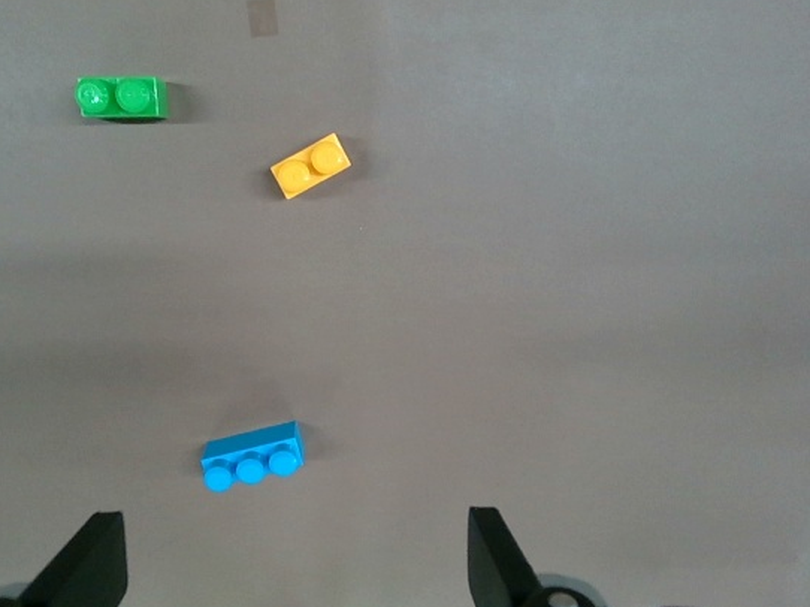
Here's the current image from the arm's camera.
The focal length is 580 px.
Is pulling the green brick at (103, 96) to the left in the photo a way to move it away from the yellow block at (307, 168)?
yes
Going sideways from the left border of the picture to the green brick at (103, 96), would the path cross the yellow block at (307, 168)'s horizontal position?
no
